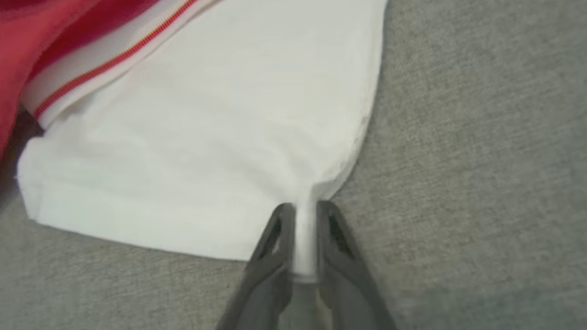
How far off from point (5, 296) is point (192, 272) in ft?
0.292

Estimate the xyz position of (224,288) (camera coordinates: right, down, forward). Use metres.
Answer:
(-0.021, 0.038, 0.098)

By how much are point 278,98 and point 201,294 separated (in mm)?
67

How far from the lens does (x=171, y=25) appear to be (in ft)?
0.420

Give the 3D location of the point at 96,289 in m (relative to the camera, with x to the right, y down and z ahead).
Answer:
(-0.070, 0.044, 0.112)

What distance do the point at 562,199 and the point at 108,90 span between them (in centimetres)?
15.1

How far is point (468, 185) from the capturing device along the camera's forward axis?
87 millimetres

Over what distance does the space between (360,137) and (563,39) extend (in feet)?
0.205

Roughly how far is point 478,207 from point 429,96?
0.114 ft

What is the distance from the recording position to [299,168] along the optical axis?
9.9cm

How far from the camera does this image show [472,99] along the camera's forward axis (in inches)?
3.69

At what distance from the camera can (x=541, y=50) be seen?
0.092 metres

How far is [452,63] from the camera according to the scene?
99 millimetres

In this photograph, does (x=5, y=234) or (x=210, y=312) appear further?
(x=5, y=234)

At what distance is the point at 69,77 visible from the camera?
128mm

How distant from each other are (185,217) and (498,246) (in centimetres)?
8.9

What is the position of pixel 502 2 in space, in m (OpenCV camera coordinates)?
(0.063, -0.049, 0.100)

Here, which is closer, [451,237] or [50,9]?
[451,237]

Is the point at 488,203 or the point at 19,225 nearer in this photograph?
the point at 488,203

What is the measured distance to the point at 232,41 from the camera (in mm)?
119

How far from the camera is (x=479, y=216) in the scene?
0.276ft
